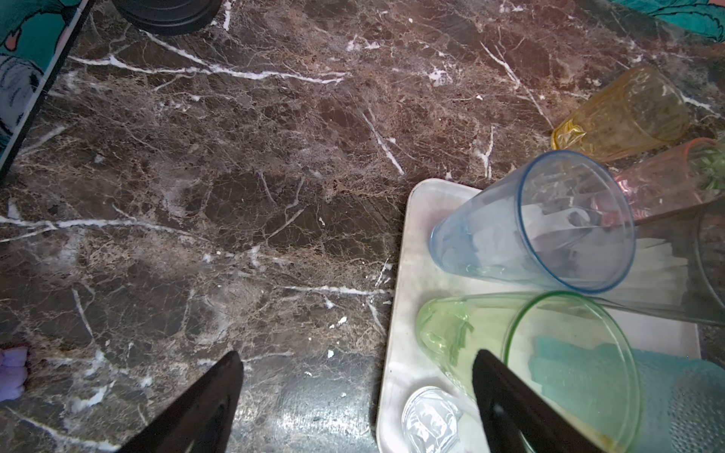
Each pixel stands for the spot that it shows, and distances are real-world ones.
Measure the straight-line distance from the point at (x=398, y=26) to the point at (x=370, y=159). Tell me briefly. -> roughly 18.6 cm
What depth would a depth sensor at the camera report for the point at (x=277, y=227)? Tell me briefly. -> About 26.0 cm from the camera.
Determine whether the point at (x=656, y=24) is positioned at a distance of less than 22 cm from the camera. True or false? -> False.
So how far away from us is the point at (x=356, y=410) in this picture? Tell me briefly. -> About 23.9 cm.
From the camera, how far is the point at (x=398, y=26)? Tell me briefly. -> Depth: 33.9 cm.
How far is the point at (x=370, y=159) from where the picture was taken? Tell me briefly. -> 29.4 cm from the camera.
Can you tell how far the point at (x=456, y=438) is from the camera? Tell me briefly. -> Somewhere near 24.4 cm.
